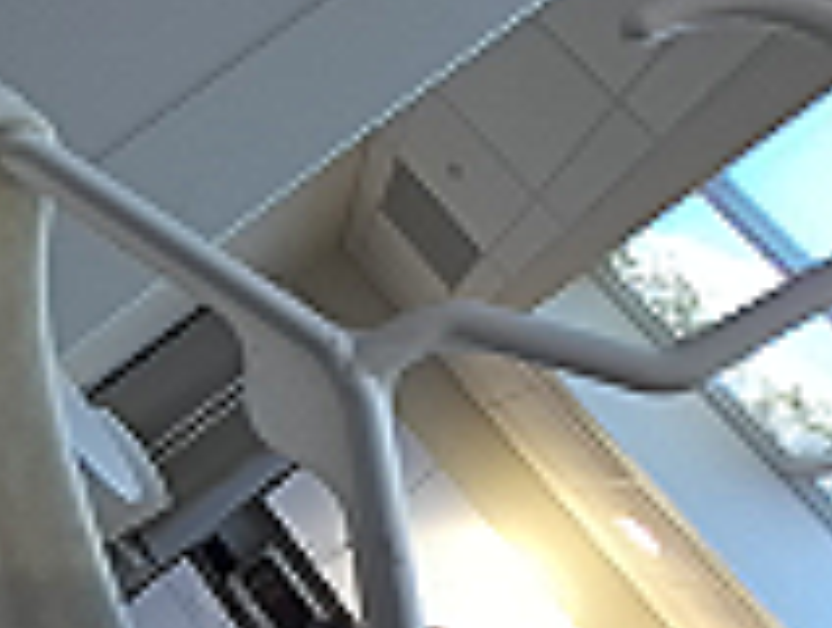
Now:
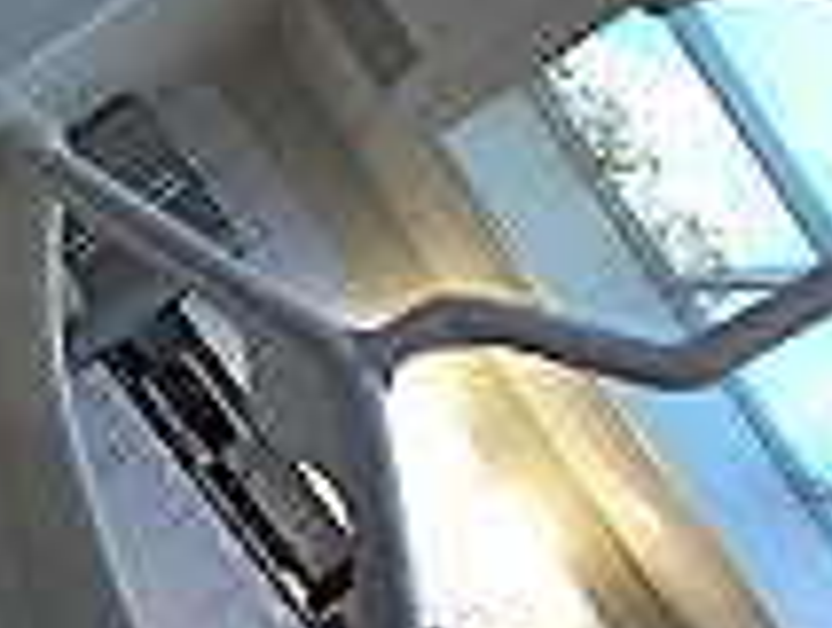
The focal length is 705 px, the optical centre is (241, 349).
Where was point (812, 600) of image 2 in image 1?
out of view
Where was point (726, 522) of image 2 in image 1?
out of view
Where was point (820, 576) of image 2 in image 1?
out of view
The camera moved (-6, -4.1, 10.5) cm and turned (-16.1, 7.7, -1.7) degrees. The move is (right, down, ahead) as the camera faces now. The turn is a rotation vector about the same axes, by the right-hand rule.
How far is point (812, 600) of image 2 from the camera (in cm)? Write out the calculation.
Match in image 1: out of view, so can't triangulate
Depth ≈ 359.0 cm
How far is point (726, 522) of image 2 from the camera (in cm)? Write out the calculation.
Match in image 1: out of view, so can't triangulate
Depth ≈ 358.7 cm
